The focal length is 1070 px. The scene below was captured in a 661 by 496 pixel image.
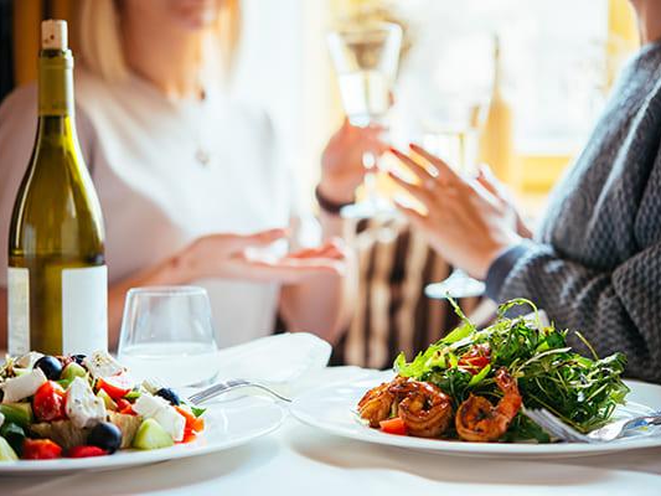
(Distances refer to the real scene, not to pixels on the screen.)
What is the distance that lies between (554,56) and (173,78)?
1.66m

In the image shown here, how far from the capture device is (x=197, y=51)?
7.33 feet

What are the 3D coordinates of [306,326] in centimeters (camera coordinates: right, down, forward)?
(-5, 16, 222)

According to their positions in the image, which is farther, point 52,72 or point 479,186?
point 479,186

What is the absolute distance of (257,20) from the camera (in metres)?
3.42

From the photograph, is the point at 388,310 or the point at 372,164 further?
the point at 388,310

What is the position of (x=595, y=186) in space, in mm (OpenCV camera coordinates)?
(340, -79, 1368)

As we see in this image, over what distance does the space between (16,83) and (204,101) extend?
55 centimetres

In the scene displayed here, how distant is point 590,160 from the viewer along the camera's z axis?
140 cm

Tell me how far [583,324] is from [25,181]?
667mm

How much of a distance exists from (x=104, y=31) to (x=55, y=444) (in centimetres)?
141

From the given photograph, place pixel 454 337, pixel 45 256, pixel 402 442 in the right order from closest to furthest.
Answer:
pixel 402 442 < pixel 454 337 < pixel 45 256

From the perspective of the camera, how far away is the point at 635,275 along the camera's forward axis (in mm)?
1187

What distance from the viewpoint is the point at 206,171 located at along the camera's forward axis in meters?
2.15

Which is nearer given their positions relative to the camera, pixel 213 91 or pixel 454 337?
pixel 454 337

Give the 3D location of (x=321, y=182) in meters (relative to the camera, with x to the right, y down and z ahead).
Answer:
(-0.02, -0.12, 1.97)

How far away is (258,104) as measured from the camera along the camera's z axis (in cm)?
237

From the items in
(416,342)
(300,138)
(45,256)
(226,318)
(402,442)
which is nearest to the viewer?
(402,442)

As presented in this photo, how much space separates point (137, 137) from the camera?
2.05 metres

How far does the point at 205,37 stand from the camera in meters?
2.27

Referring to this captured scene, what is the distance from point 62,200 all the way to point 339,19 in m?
2.28

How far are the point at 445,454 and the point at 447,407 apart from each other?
0.04 metres

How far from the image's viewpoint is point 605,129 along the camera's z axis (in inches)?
55.4
